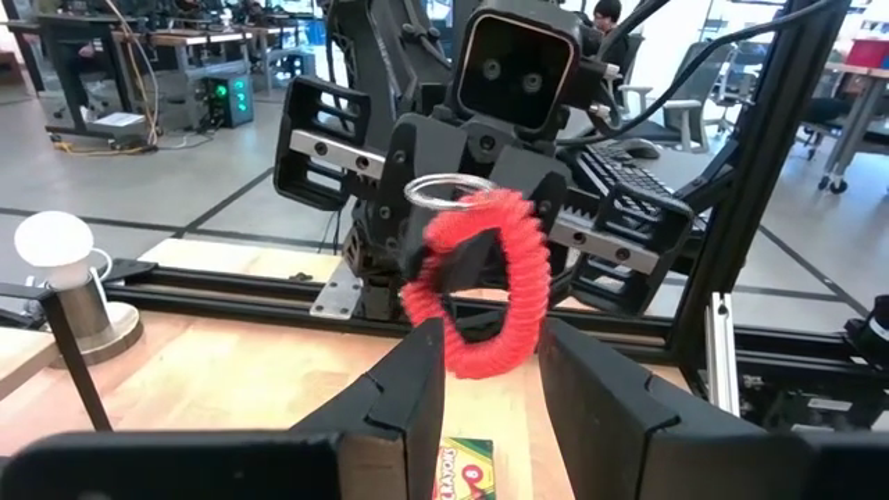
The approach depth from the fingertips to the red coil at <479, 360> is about 0.009 metres.
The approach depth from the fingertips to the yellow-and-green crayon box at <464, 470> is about 0.200 metres.
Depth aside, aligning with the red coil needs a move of 0.002 metres left and 0.014 metres down.
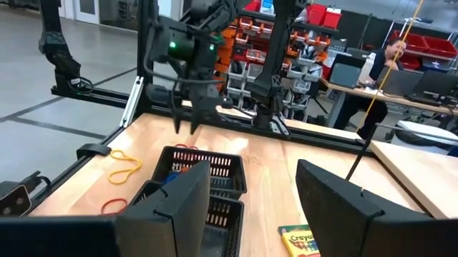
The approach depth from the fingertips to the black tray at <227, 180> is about 0.312 metres.
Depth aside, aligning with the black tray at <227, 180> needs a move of 0.016 metres left and 0.210 metres down.
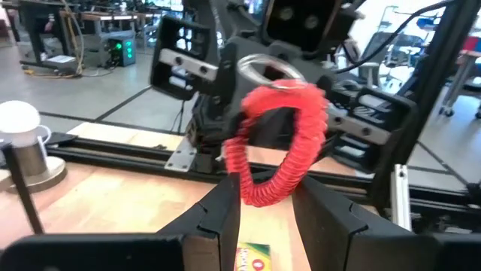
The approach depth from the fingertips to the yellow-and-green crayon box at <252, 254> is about 0.184 metres.
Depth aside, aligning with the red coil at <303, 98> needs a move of 0.013 metres right and 0.038 metres up.
